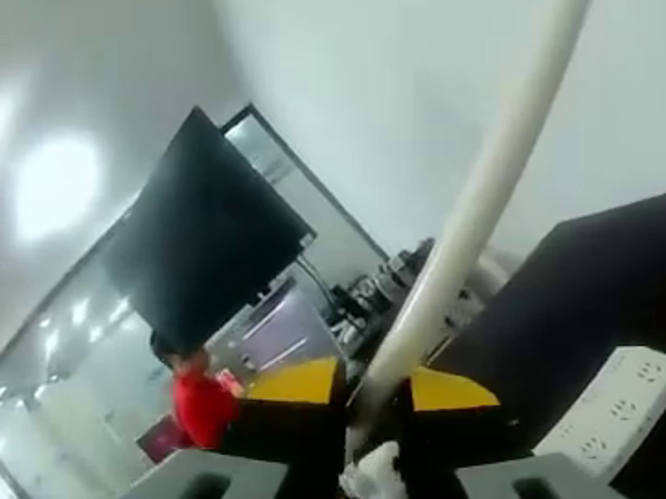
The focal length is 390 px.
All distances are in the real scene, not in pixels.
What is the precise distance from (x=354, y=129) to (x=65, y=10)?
56.01 inches

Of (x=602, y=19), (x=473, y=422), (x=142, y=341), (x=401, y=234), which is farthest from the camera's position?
(x=142, y=341)

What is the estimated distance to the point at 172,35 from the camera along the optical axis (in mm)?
1765

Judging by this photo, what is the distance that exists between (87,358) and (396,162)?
3.344 meters

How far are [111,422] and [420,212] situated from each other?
3483 millimetres

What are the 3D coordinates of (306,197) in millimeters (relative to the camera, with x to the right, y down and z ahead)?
(-191, -363, 2755)

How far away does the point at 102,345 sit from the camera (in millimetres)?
2991

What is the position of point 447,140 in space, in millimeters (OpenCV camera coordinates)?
(296, -277, 946)

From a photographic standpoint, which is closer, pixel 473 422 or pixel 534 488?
pixel 534 488

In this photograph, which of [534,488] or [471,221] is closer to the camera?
[534,488]

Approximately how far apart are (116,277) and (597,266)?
1.118 meters

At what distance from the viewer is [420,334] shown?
0.327 feet

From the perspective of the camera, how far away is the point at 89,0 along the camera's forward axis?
1.225 m

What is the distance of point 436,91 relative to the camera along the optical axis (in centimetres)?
82.1

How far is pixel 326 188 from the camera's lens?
271.7 centimetres

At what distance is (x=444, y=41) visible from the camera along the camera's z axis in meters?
0.663

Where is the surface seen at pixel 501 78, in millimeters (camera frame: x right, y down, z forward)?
(308, -309, 618)

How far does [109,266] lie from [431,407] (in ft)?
3.716

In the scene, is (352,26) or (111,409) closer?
(352,26)

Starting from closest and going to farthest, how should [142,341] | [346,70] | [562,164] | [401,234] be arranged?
1. [562,164]
2. [346,70]
3. [401,234]
4. [142,341]

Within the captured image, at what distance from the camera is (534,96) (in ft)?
0.267

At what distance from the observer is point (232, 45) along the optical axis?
2017 mm

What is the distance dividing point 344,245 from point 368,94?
168.9 cm
